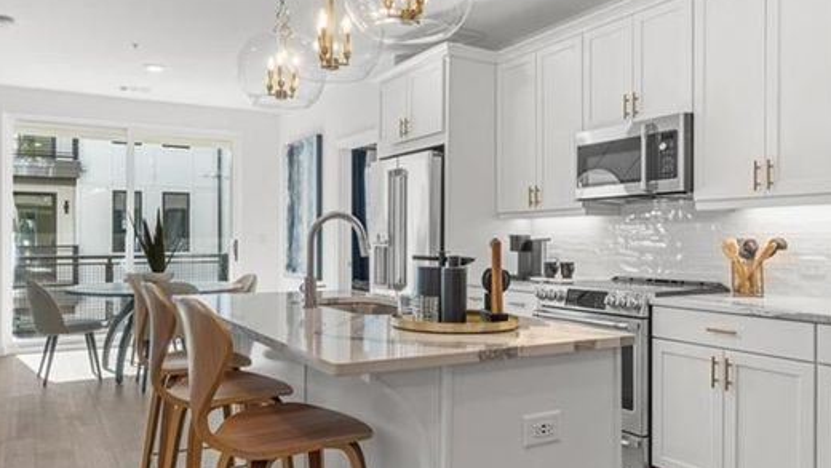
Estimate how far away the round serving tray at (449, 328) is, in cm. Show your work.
Endpoints: (393, 322), (520, 322)
Real size ≈ 35.6 cm
Apparent size = 520 - 393 = 127 px
Focal length ≈ 700 px
Depth = focal length × real size / apparent size = 700 × 35.6 / 127 = 196.2 cm
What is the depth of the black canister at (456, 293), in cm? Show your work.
Endpoints: (458, 255), (450, 323)
Real size ≈ 19.6 cm
Apparent size = √((458 - 450)² + (323 - 255)²) = 68 px
Depth = focal length × real size / apparent size = 700 × 19.6 / 68 = 201.8 cm
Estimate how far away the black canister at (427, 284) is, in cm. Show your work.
Endpoints: (426, 255), (425, 320)
Real size ≈ 19.1 cm
Apparent size = √((426 - 425)² + (320 - 255)²) = 65 px
Depth = focal length × real size / apparent size = 700 × 19.1 / 65 = 205.7 cm
